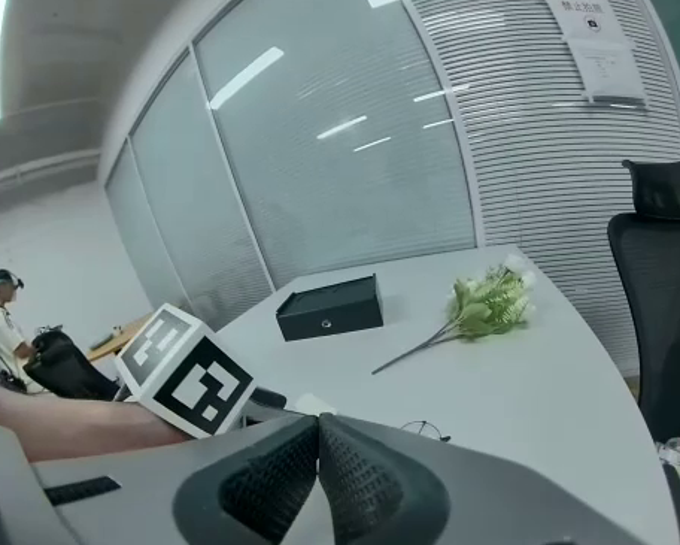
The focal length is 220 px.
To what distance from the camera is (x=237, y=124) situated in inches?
42.66

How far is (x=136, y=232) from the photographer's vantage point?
70.93 inches

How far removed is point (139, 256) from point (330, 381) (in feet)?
8.814

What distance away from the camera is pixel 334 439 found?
0.259ft

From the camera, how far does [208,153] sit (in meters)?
1.208

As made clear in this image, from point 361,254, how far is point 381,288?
39.7 centimetres

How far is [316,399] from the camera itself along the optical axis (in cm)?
31.0

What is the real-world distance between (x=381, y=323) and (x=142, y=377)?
17.31 inches

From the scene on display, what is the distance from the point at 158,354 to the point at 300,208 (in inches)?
42.68

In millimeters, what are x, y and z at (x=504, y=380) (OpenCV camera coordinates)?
(227, 137, 251)

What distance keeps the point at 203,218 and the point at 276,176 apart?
2.246 ft

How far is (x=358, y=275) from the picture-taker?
940mm

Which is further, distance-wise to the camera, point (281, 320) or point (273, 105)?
point (273, 105)

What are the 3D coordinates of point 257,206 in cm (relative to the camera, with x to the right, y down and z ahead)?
(-46.2, -38.1, 122.2)

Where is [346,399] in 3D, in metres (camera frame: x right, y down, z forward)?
(0.013, 0.187, 0.303)

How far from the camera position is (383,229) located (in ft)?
3.296

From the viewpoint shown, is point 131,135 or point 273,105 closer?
point 273,105

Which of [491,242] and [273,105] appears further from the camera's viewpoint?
[273,105]

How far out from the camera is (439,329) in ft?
1.354

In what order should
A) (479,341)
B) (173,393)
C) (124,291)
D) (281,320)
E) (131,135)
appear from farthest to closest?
1. (124,291)
2. (131,135)
3. (281,320)
4. (479,341)
5. (173,393)

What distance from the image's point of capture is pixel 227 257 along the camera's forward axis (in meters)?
1.437

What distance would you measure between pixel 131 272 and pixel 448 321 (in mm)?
3114

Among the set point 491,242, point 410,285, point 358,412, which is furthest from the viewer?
point 491,242
